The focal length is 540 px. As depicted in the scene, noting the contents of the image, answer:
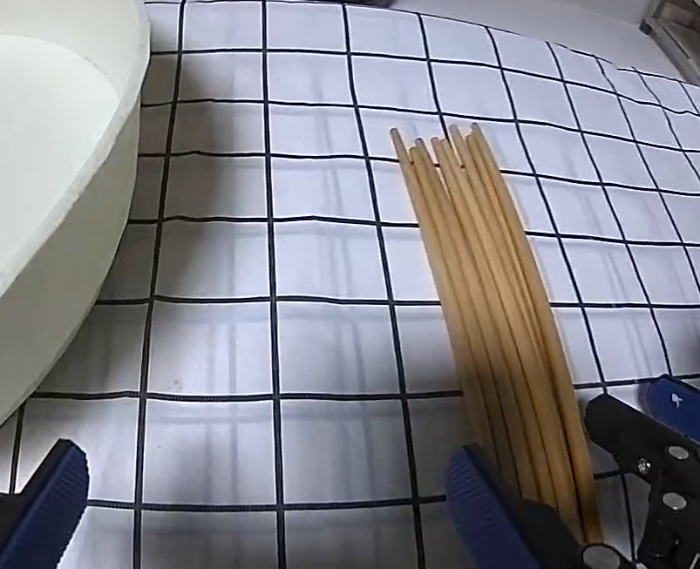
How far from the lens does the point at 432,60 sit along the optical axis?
0.962ft

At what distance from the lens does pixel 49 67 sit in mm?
221

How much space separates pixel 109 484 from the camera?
0.155 meters

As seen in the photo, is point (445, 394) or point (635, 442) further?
point (445, 394)

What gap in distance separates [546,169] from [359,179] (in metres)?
0.111

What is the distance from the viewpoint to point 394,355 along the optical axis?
202 millimetres

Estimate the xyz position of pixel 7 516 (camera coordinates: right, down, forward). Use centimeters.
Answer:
(-5.8, 4.1, 7.2)

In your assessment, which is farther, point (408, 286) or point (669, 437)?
point (408, 286)

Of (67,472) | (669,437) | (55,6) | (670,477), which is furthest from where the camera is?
(55,6)

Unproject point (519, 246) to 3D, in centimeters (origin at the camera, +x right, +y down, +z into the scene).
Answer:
(7.8, -1.8, 23.6)

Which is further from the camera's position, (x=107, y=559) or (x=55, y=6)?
(x=55, y=6)

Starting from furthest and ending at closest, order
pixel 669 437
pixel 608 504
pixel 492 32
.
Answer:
pixel 492 32
pixel 608 504
pixel 669 437

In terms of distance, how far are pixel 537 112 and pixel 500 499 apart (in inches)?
10.25

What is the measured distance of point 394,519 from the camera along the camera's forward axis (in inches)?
6.65

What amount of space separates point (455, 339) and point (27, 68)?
0.242m

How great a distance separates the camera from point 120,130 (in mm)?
131

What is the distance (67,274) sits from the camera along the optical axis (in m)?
0.131

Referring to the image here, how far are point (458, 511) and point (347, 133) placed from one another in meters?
0.198

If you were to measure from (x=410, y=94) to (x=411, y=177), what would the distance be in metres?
0.066

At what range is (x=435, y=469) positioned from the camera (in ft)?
0.595

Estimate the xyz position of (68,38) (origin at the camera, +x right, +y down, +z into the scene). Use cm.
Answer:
(-13.8, -12.9, 22.4)

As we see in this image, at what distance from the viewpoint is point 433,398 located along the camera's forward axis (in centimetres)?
19.5

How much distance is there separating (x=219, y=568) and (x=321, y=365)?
3.18 inches
